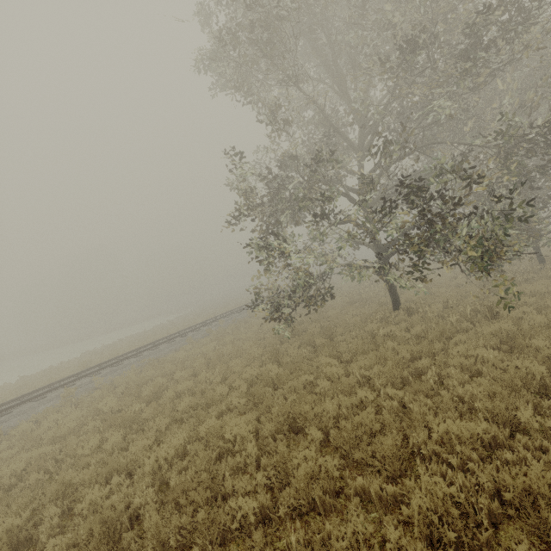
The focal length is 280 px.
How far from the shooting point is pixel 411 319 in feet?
35.4

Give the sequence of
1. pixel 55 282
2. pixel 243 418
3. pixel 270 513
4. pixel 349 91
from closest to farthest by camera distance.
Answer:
pixel 270 513
pixel 243 418
pixel 349 91
pixel 55 282

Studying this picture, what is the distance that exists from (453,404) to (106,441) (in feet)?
30.4

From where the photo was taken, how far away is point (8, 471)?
24.2ft

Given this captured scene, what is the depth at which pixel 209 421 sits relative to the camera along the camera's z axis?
6.86 metres

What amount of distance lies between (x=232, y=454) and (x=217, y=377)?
4.23 meters

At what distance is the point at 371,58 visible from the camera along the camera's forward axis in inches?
436

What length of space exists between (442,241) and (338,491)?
240 inches

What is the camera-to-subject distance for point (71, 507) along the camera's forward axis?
18.9 feet

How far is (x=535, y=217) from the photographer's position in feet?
35.2

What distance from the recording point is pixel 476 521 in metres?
3.46

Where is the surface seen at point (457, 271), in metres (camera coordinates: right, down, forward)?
(12.61, -0.27, 19.08)

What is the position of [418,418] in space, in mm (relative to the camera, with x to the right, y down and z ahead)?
(2658, 2658, 5109)

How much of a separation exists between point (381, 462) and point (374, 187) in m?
7.71

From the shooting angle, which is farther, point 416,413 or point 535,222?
point 535,222

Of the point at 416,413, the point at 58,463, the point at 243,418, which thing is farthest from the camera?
the point at 58,463

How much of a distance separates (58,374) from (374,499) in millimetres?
23313

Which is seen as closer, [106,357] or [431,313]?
[431,313]

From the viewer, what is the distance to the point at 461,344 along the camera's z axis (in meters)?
7.43

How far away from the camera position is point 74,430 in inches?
376

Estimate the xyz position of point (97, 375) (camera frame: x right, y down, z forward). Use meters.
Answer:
(-9.45, 5.33, 14.65)

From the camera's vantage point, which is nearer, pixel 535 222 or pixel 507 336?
pixel 507 336
